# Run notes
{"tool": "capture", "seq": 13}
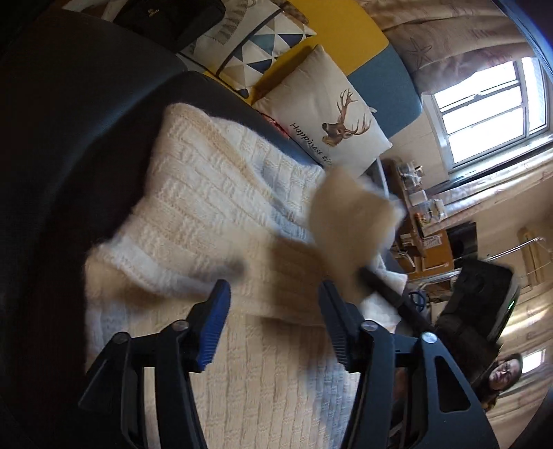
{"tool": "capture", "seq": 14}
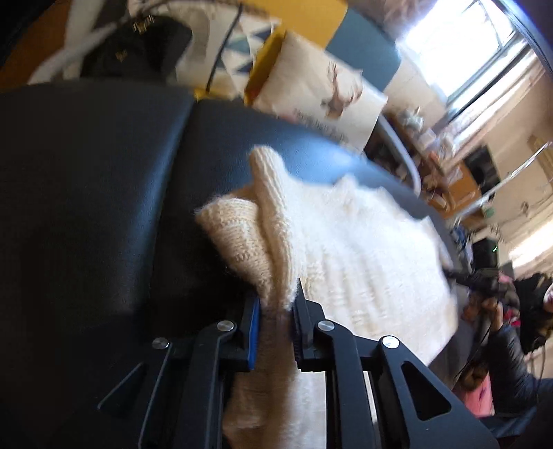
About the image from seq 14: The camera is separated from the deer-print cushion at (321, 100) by 24.6 inches.
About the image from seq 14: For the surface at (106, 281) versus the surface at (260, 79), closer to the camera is the surface at (106, 281).
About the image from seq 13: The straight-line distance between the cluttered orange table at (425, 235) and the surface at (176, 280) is 56.7 inches.
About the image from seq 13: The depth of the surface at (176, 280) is 4.5 inches.
